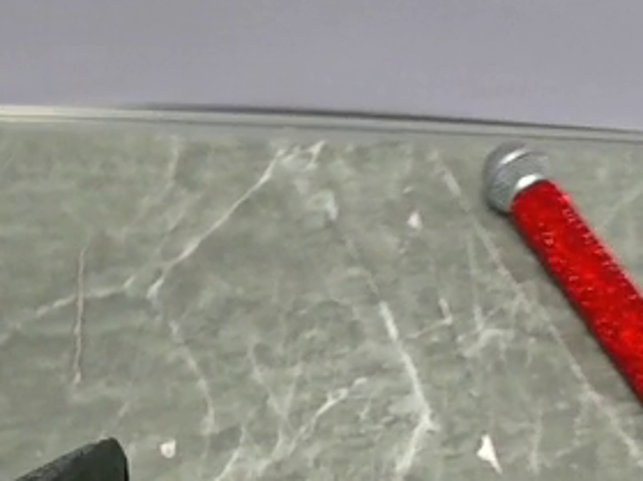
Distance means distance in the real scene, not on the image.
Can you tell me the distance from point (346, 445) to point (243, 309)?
11.4cm

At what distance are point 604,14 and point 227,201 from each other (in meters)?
0.325

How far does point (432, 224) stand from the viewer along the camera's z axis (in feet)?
2.112

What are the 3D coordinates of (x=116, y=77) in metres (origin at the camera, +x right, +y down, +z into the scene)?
(-0.146, -0.115, 0.689)

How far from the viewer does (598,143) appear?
75.2cm

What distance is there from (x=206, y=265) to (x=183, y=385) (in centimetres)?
9.8

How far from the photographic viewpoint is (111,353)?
52.1 cm

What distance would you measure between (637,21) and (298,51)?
0.264 metres

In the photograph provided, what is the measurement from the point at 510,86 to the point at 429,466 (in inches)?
14.30

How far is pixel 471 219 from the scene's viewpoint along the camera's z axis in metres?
0.654

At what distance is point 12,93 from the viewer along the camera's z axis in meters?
0.686

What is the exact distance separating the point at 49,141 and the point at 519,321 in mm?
342

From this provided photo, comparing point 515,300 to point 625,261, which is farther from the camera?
point 625,261

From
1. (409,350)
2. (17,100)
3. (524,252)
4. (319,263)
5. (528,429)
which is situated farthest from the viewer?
(17,100)

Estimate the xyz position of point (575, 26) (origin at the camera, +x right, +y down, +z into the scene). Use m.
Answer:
(0.196, -0.164, 0.705)

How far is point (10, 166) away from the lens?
625mm

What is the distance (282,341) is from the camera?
0.543 m

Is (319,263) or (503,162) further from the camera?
(503,162)

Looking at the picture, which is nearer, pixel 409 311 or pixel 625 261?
pixel 409 311

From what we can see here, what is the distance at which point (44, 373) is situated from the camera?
504mm

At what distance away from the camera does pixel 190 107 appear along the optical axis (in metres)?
0.707

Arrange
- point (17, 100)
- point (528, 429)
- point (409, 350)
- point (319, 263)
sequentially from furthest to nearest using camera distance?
point (17, 100), point (319, 263), point (409, 350), point (528, 429)

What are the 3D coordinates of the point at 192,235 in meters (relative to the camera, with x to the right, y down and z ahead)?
(-0.082, -0.002, 0.601)
